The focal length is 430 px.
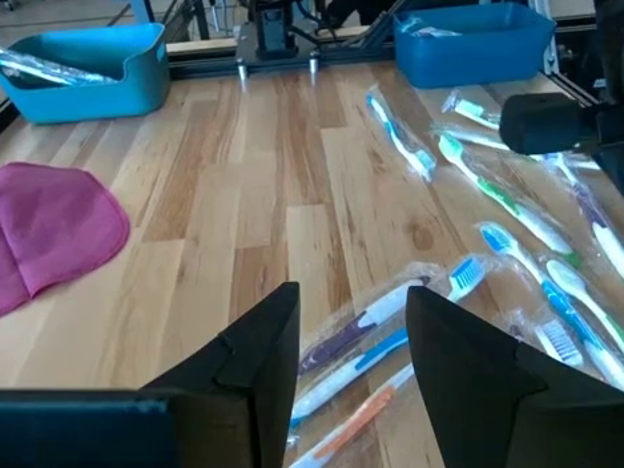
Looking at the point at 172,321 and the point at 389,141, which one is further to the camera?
the point at 389,141

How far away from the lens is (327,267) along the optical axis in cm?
33.1

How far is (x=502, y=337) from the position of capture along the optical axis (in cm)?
7.6

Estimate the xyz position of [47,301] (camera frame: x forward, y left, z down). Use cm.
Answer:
(32.5, 20.1, 5.1)

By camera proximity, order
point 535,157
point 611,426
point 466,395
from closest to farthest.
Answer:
point 611,426 < point 466,395 < point 535,157

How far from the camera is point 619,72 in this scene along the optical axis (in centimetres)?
26.8

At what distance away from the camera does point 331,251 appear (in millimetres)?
344

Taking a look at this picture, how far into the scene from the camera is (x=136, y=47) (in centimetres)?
61.5

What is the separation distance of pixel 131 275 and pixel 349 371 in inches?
7.58

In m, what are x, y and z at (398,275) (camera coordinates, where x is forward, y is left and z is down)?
(0.319, -0.064, 0.031)

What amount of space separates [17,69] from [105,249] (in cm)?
33.0

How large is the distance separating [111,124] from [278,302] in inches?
21.51

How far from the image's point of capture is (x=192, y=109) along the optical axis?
573mm

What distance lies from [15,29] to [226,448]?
555.9 cm

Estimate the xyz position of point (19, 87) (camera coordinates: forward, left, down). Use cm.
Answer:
(52.7, 36.0, -18.1)

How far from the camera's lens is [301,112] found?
1.784 feet

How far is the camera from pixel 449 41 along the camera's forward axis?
525mm

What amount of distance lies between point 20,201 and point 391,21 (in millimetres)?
529

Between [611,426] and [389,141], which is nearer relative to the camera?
[611,426]

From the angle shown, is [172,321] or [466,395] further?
[172,321]

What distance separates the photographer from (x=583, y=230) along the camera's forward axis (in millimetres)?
341

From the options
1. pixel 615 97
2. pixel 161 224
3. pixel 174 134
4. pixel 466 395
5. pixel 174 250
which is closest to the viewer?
pixel 466 395

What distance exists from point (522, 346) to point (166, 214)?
36.8 cm
